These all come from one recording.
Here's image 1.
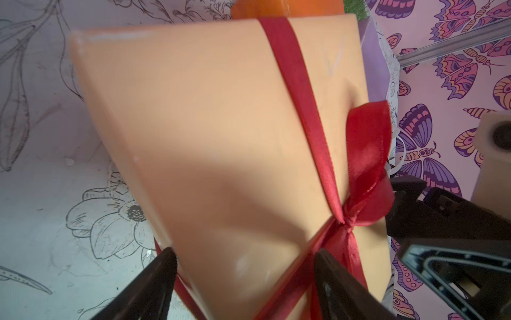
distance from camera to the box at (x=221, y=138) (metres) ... 0.070
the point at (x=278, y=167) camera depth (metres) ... 0.085
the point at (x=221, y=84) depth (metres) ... 0.071
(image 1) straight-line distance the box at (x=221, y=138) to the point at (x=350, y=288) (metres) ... 0.071
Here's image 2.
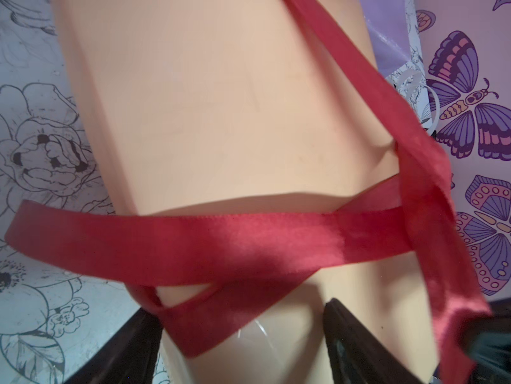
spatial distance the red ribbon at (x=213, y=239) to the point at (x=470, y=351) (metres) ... 0.113
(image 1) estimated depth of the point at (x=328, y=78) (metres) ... 0.109
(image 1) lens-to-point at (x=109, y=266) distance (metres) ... 0.152
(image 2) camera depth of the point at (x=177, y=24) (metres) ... 0.067
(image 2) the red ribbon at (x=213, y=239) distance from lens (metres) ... 0.068
